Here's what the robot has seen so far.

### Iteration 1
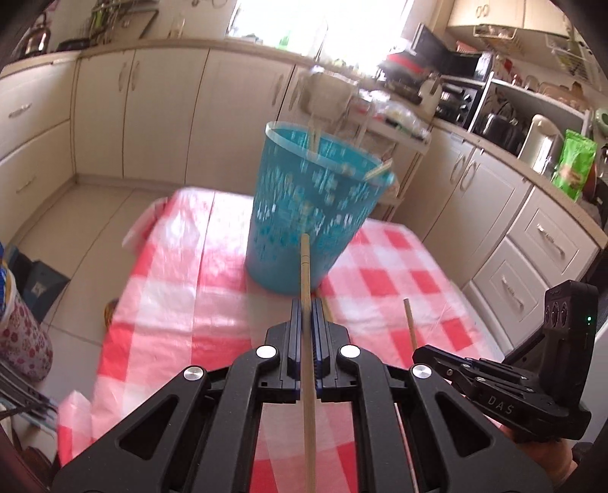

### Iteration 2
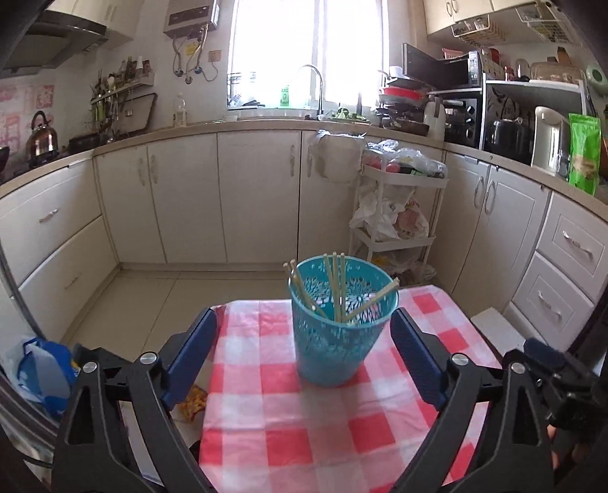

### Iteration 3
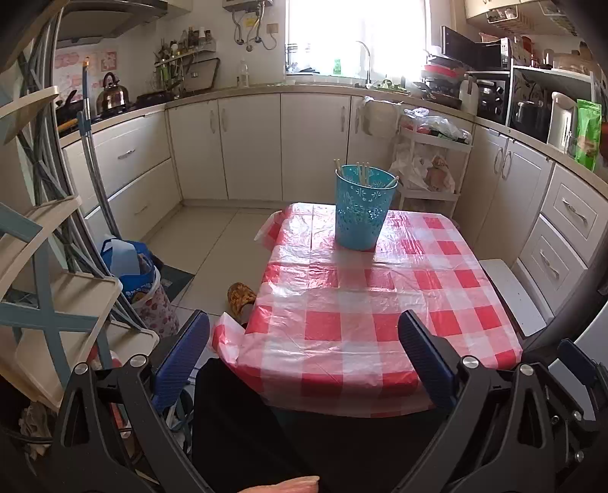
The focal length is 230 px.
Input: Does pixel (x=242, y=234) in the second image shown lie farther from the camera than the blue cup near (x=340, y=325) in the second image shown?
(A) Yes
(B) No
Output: (A) Yes
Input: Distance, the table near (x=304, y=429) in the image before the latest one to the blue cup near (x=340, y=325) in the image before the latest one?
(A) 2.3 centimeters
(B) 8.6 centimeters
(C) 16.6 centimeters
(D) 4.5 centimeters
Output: (C) 16.6 centimeters
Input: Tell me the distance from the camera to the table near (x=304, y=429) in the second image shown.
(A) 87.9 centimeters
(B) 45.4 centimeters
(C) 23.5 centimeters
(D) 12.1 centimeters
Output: (C) 23.5 centimeters
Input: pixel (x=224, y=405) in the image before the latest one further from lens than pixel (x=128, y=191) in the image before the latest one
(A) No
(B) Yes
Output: (A) No
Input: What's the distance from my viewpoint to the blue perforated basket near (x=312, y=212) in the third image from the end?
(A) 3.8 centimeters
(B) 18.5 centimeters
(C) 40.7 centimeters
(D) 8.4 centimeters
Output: (B) 18.5 centimeters
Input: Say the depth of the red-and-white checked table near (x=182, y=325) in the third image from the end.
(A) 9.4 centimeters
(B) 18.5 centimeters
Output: (B) 18.5 centimeters
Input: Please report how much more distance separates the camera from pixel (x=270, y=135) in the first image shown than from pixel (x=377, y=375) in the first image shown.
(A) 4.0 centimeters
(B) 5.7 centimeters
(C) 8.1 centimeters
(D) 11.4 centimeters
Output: (D) 11.4 centimeters
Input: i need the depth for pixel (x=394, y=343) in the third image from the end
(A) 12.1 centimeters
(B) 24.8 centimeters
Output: (B) 24.8 centimeters
